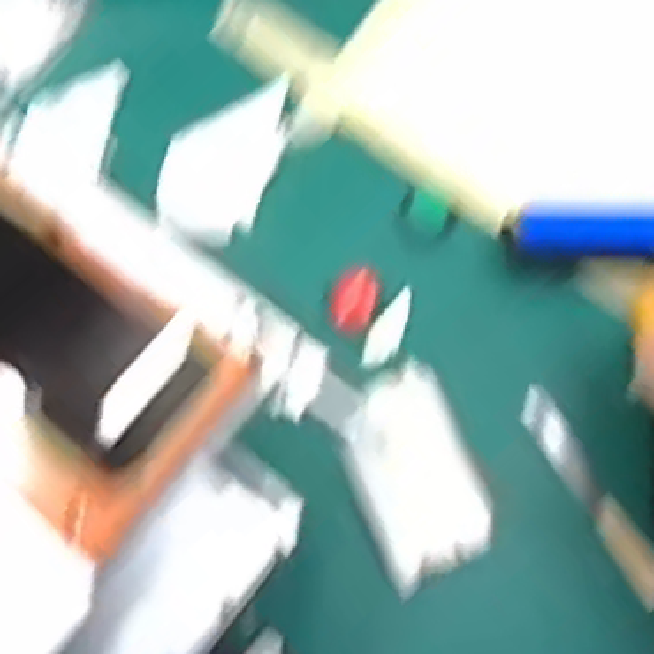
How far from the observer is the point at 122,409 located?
106.8cm

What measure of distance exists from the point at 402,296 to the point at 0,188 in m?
0.223

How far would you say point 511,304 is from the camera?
650mm

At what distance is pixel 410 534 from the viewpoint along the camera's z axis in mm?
604

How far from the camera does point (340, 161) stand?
67.3 centimetres

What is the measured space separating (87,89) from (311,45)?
0.133m

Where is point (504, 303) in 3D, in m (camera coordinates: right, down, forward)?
(0.095, -0.013, 0.651)

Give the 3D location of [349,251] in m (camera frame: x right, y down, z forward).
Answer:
(0.012, -0.042, 0.660)

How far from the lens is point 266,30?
2.286ft

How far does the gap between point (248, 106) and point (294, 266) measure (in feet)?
0.304

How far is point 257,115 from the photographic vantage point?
0.667 metres

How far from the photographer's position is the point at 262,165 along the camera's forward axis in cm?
67.2

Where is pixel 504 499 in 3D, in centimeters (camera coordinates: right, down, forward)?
(8.9, 8.7, 61.7)

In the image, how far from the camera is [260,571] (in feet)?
1.729

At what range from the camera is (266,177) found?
2.204ft
